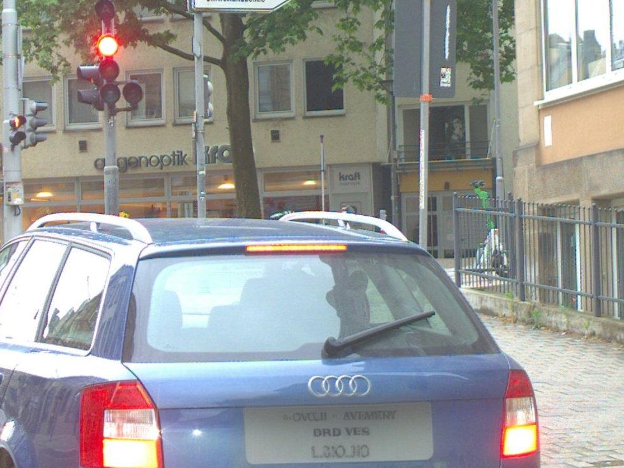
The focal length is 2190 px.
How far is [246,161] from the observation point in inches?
2349

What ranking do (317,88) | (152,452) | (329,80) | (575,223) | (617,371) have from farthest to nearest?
(329,80), (317,88), (575,223), (617,371), (152,452)

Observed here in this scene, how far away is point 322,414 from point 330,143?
52.3 metres

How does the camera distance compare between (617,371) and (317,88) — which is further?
(317,88)

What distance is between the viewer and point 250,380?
666cm

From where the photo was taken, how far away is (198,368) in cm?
667

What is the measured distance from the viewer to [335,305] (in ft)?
23.2

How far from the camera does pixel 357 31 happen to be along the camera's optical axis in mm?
58802

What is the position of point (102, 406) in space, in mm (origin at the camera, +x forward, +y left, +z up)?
(6691, 641, -525)

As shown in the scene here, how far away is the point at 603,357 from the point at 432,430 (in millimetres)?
11266

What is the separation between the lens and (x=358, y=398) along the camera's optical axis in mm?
6714

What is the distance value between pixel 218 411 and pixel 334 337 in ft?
1.88

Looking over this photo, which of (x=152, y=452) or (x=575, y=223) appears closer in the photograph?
(x=152, y=452)

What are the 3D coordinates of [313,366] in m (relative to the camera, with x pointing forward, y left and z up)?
(6.77, 0.00, -0.41)

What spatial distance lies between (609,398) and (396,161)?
144 ft

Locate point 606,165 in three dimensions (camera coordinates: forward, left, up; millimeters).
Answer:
(21100, -2818, 654)

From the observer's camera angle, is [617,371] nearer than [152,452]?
No

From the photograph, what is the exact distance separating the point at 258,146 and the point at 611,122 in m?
30.9

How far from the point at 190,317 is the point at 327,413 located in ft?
1.70

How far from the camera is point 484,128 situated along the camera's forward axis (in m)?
64.5

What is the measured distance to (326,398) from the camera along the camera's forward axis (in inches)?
264

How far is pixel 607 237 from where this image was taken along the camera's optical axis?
21.2 metres

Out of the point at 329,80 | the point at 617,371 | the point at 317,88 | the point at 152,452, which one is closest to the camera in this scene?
the point at 152,452
